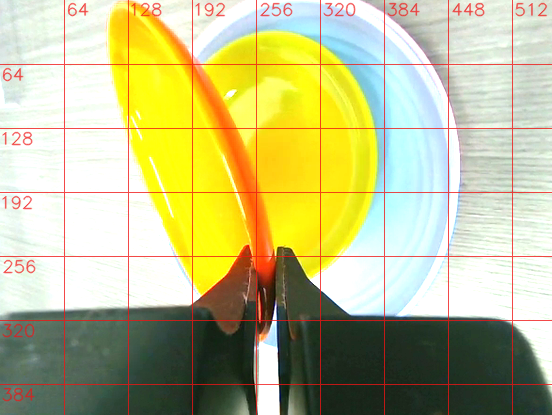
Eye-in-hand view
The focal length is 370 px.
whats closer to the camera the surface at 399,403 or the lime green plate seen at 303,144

The surface at 399,403.

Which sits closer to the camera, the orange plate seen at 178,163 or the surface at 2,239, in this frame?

The orange plate seen at 178,163.

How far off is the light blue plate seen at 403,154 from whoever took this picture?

Roughly 192 mm.

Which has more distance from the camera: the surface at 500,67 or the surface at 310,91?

The surface at 310,91.

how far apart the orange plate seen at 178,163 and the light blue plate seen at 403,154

Roughly 118 mm.

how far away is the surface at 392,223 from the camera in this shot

Roughly 200 mm.

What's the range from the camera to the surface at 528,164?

Roughly 175 mm.

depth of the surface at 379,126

Roughly 198 mm.

